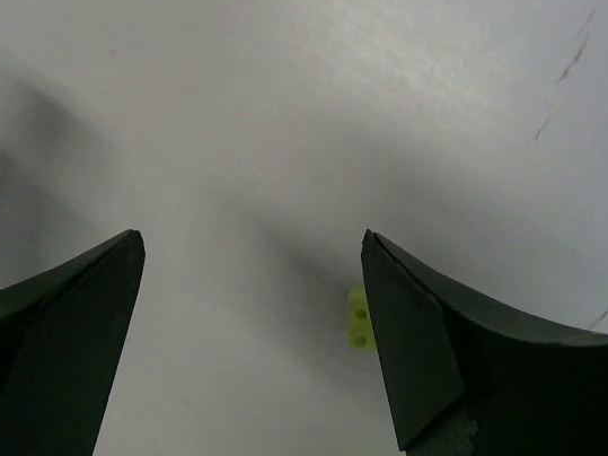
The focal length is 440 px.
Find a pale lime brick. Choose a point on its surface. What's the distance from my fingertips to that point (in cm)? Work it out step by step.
Where the fingertips would meet: pixel (252, 241), depth ≈ 14.9 cm
Pale lime brick: pixel (360, 317), depth ≈ 25.0 cm
Forward = object depth - fingertip depth = 25.0 - 14.9 = 10.1 cm
Right of the fingertips ≈ 5.7 cm
Down from the fingertips ≈ 5.5 cm
Total distance = √(forward² + right² + down²) = √(10.1² + 5.7² + 5.5²) = 12.8 cm
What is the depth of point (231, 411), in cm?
30.8
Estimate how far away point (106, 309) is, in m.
0.12
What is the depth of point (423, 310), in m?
0.09
